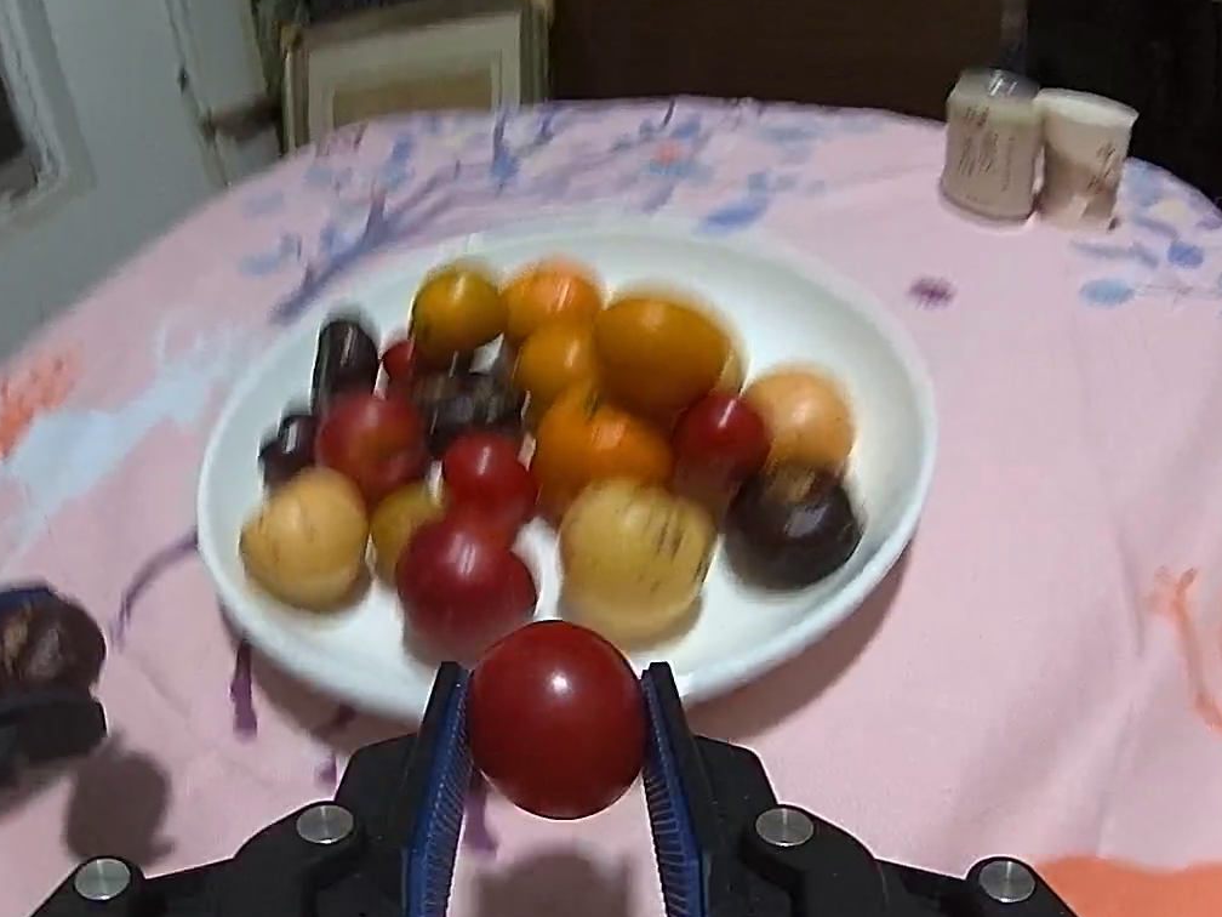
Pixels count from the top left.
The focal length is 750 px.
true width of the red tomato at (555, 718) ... 1.0 inches
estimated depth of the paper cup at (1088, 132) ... 13.4 inches
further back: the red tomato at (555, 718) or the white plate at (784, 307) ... the white plate
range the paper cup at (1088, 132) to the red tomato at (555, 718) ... 19.0 inches
